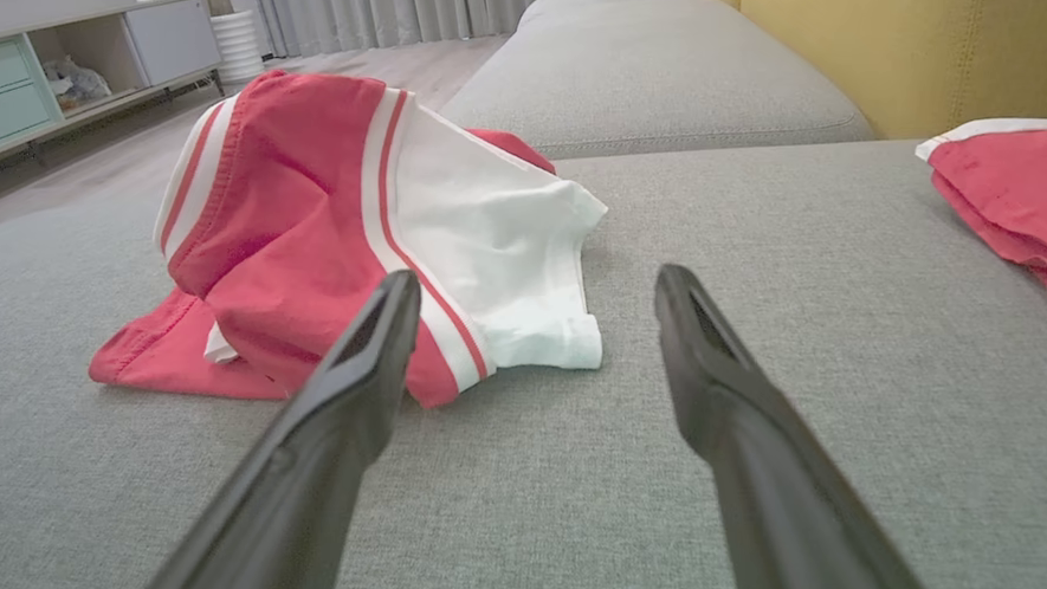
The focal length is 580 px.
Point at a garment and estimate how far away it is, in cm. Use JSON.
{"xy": [331, 191], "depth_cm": 27.0}
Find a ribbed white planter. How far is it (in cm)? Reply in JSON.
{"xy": [237, 34], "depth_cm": 313.6}
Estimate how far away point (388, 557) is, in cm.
19.6
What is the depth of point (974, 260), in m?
0.289
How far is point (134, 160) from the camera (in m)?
2.105
